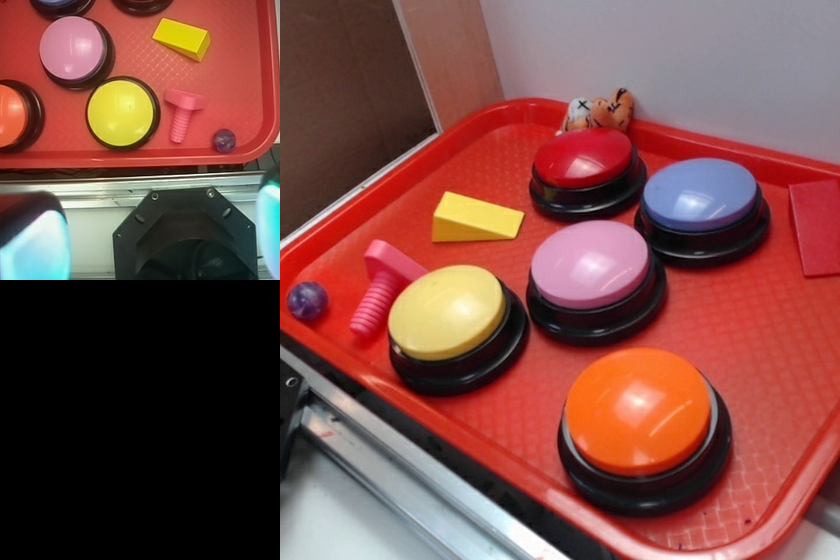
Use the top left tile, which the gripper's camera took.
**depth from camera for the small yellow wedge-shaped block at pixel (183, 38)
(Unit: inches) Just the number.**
11.6

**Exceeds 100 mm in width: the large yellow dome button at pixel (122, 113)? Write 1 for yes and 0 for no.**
0

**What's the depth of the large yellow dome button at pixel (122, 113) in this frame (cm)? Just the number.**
27.6

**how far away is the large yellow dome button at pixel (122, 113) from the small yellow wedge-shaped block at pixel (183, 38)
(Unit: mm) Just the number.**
109

